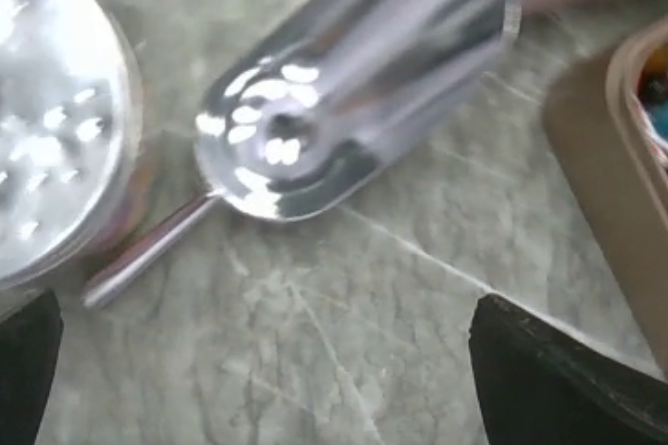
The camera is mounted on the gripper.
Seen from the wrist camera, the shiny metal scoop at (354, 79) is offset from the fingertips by 2.7 cm to the right.
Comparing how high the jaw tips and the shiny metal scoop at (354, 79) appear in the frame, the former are lower.
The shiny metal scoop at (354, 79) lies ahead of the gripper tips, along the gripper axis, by 10.3 cm.
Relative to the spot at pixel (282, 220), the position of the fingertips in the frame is lower.
